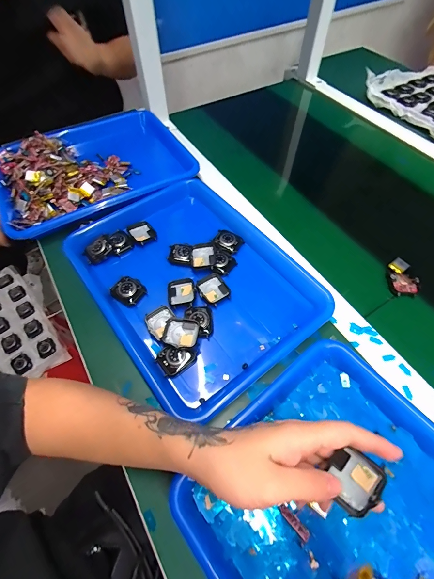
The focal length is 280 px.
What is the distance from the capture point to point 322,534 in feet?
0.860

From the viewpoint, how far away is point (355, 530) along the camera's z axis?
0.262 m

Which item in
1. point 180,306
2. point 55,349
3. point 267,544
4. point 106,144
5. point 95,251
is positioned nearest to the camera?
point 267,544

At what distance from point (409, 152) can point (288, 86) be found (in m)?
0.367

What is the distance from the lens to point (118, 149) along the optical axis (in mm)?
618

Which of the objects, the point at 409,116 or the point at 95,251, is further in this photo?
the point at 409,116

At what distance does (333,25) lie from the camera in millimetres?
1280

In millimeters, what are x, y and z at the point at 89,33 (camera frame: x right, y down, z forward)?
(-315, -633, 696)

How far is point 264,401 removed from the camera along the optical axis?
0.995ft

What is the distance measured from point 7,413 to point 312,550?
315 mm

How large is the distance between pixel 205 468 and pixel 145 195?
15.83 inches

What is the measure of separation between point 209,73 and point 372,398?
4.537ft

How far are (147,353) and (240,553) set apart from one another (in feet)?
0.700

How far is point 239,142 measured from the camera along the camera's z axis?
82.1cm

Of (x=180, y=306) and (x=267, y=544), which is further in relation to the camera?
(x=180, y=306)

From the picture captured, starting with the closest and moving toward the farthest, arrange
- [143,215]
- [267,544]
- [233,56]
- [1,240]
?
[267,544]
[143,215]
[1,240]
[233,56]

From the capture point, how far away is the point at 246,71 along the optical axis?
1.313 metres

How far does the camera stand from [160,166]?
0.671 m

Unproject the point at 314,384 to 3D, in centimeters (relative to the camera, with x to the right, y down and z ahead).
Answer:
(11.5, 11.2, 33.1)

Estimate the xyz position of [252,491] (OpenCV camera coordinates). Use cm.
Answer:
(2.5, 14.2, 19.8)

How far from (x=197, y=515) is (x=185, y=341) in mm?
172

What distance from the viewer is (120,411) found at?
0.262 metres

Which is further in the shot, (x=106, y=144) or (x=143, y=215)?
(x=106, y=144)
